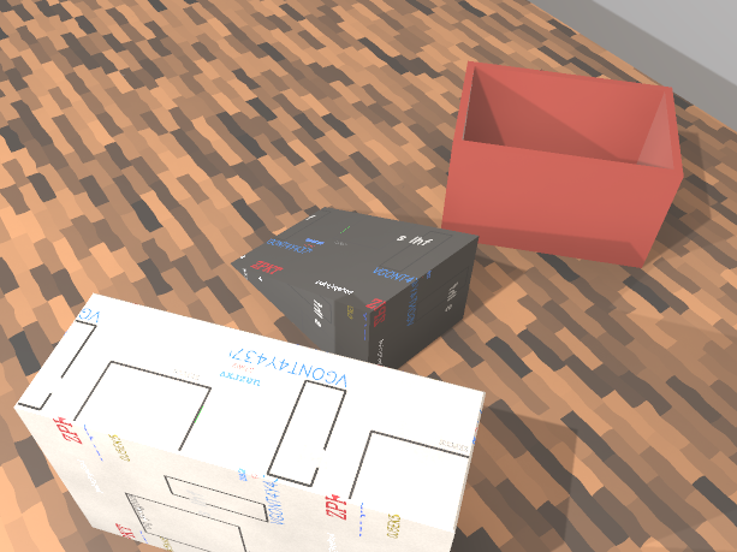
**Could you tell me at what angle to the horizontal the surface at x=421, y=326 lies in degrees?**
90°.

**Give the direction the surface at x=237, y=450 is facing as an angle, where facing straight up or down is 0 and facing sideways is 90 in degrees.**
0°.

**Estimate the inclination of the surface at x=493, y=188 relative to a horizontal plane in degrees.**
90°.

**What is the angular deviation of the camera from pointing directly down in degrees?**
41°.

